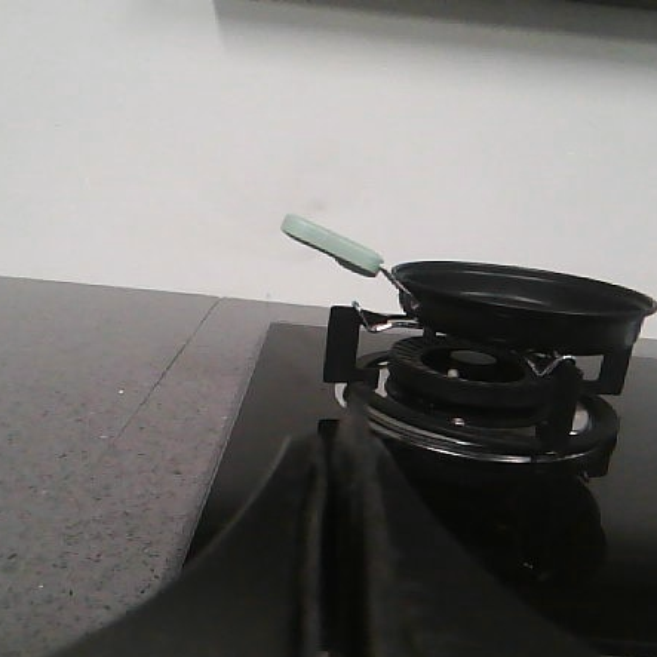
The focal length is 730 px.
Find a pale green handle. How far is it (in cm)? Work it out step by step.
Position in the image: (355, 255)
Endpoints: (283, 221), (380, 269)
Span in the image = √((380 − 283)² + (269 − 221)²) = 108 px
True span ≈ 6.4 cm
Depth = focal length × true span ÷ span in the image = 730 × 6.4 ÷ 108 = 43.3 cm
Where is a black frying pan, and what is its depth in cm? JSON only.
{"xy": [522, 319], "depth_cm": 39.3}
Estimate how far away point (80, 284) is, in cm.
75.6
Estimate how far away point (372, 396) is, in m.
0.449
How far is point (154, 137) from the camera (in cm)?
71.3
